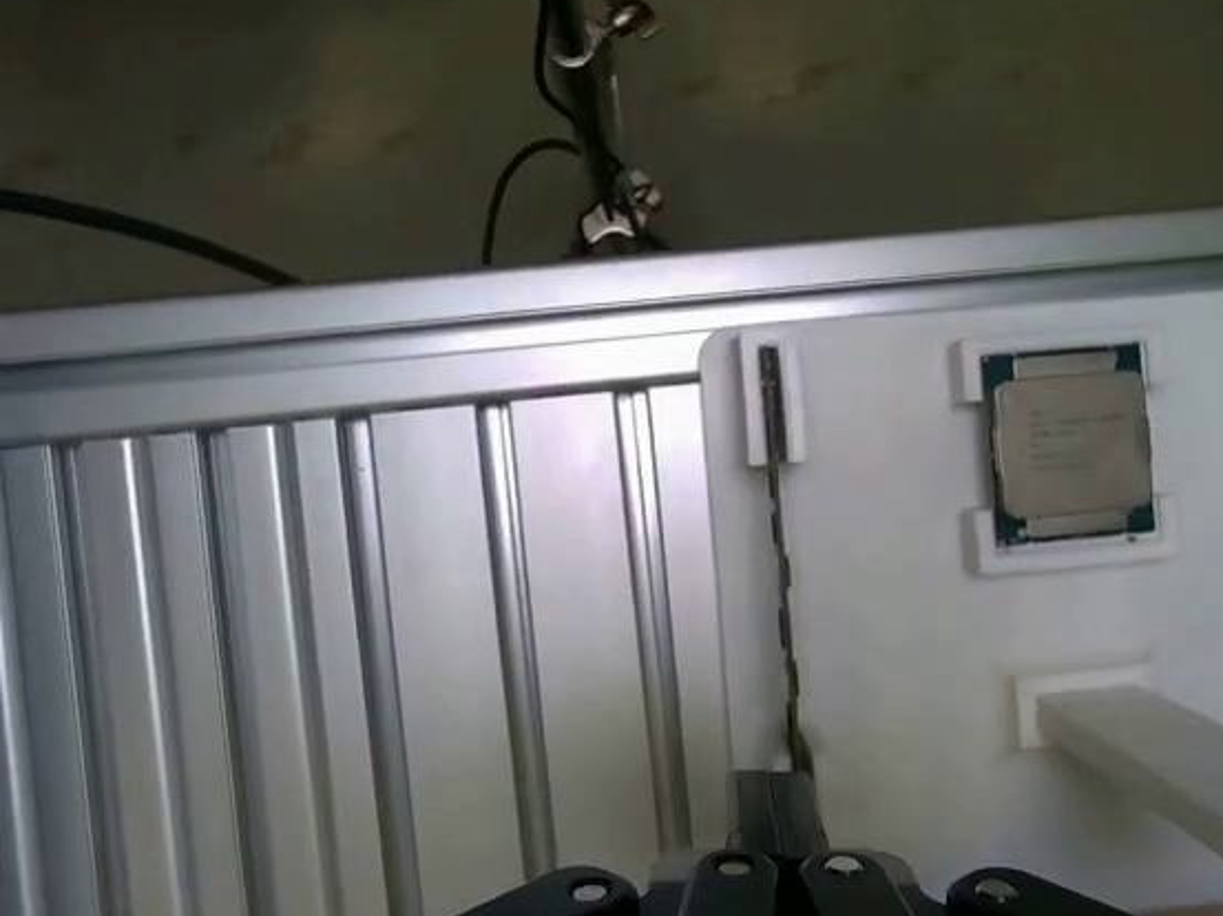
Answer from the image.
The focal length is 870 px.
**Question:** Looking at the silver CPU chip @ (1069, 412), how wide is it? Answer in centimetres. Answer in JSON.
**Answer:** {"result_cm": 4.3}

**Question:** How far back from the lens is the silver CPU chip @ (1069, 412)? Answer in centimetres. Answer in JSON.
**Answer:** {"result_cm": 23.5}

